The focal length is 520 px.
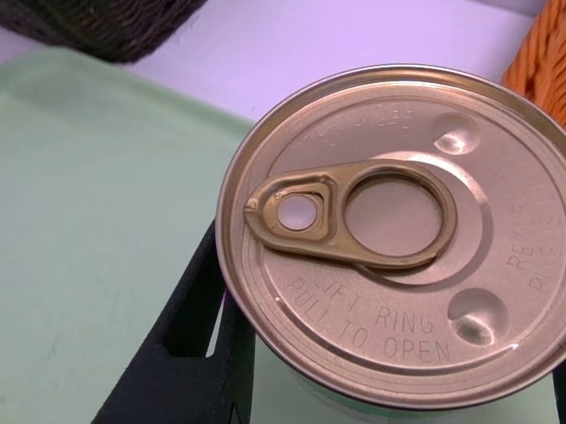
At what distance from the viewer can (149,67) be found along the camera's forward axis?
0.343 m

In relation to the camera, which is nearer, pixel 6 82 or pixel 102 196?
pixel 102 196

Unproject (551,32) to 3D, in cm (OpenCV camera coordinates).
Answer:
(10.3, -6.9, 18.5)

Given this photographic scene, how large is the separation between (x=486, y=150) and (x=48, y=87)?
0.316 m

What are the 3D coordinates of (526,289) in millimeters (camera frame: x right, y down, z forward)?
(41, 13, 81)

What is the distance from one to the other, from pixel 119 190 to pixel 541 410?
9.02 inches

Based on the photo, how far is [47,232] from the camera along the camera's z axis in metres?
0.278

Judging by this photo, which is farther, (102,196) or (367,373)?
(102,196)

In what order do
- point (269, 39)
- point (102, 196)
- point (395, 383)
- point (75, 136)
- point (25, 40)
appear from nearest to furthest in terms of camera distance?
1. point (395, 383)
2. point (102, 196)
3. point (75, 136)
4. point (269, 39)
5. point (25, 40)

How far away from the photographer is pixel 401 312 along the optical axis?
0.082 metres

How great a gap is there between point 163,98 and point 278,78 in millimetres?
69

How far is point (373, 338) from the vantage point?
8.1cm

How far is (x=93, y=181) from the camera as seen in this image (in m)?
0.292

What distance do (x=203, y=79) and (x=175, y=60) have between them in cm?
2.9

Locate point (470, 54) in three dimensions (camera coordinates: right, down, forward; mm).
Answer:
(116, -97, 305)

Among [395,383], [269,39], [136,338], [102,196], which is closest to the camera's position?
[395,383]

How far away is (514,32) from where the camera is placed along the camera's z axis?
30.9 cm

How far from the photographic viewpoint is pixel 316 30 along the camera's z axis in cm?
34.0

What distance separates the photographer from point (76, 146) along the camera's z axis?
0.310 metres

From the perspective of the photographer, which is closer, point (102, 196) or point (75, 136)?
point (102, 196)

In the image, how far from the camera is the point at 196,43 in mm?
351

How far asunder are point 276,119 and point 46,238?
211 mm
